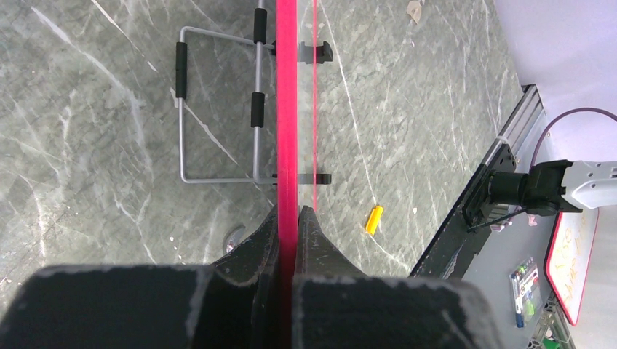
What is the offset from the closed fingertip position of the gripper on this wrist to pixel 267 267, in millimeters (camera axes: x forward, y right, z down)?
(-71, -4, 5)

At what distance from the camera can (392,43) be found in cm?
46.2

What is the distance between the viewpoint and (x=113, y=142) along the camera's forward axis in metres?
0.280

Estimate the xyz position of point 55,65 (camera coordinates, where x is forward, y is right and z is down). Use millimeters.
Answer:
(255, -207, -92)

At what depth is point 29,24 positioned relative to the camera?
24.6cm

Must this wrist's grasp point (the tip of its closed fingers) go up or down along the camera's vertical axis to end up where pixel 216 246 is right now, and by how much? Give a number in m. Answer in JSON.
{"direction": "down", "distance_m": 0.058}

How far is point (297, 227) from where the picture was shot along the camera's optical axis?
0.105 metres

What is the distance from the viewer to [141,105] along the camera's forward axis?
0.291m

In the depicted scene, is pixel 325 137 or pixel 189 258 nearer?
pixel 189 258

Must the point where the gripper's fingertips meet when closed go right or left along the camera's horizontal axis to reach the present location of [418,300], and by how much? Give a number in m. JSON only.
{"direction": "right", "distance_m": 0.018}

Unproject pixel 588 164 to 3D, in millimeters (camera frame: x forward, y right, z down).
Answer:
(476, 431, -18)

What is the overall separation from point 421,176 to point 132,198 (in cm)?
41.6

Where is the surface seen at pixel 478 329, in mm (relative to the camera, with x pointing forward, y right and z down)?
(31, 17, 15)

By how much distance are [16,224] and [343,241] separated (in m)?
0.340

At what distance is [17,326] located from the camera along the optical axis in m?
0.031

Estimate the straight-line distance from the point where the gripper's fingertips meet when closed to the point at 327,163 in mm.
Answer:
266

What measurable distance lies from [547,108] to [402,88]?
50.1cm

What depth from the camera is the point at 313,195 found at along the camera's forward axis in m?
0.389

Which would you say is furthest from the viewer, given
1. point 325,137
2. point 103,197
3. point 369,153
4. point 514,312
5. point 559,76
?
point 514,312

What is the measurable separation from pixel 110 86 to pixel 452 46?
1.713 ft

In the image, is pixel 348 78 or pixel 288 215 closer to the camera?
pixel 288 215

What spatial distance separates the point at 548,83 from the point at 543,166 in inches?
11.41

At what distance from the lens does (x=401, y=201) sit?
492 mm

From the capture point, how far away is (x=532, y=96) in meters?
0.710

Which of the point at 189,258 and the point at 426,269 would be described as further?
the point at 426,269

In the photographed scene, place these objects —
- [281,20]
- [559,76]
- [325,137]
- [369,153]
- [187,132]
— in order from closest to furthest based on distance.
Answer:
[281,20]
[187,132]
[325,137]
[369,153]
[559,76]

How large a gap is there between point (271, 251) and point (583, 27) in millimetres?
784
